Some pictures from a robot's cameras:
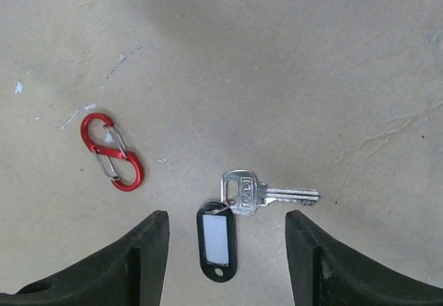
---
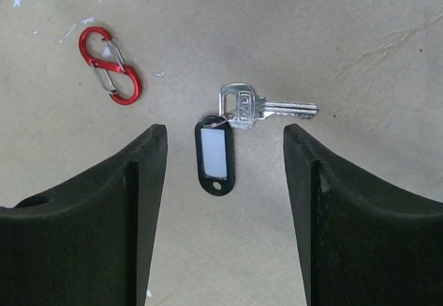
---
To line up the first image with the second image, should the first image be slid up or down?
Up.
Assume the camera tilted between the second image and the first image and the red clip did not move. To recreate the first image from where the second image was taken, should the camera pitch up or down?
Up.
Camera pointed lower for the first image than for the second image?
No.
